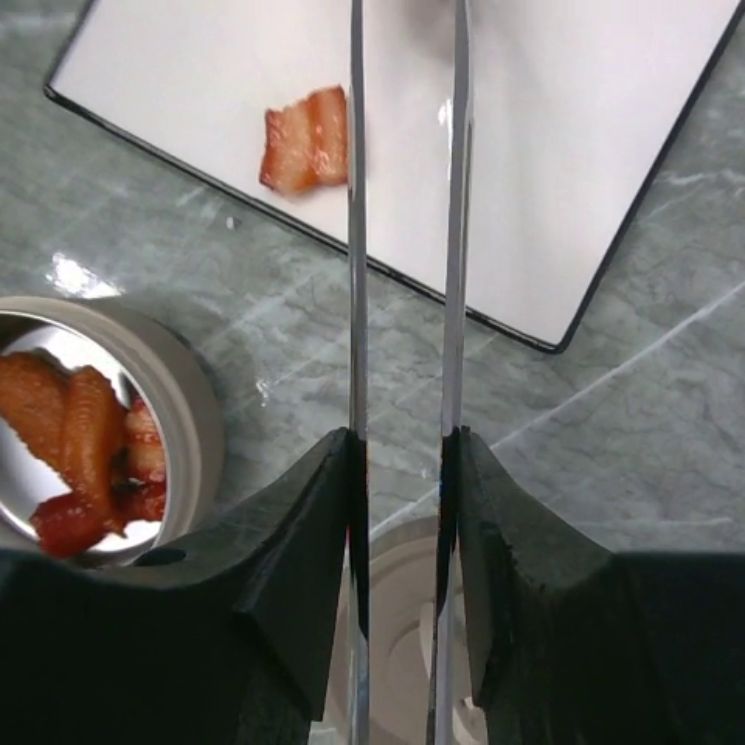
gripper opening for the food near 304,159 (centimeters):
3.0
